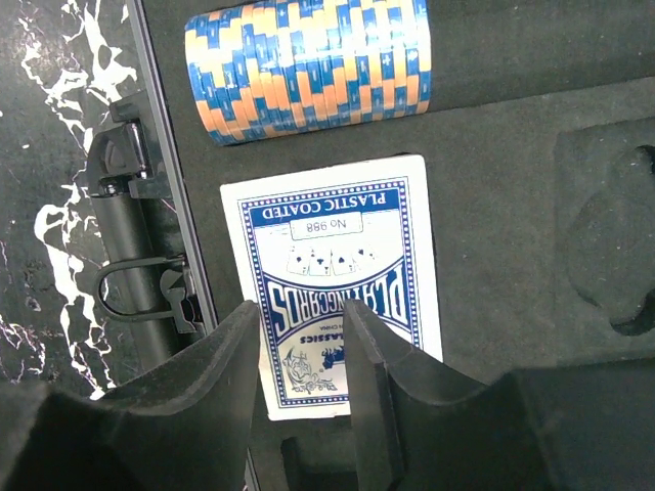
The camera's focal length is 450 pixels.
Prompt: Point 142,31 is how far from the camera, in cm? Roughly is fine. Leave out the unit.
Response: 14

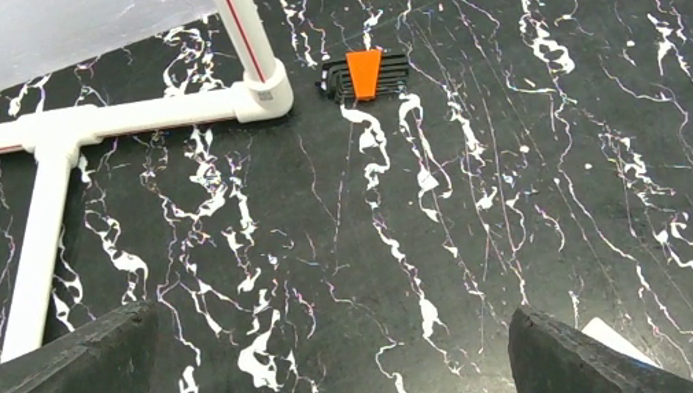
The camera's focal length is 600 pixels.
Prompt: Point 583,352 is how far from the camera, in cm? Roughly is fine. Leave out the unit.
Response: 10

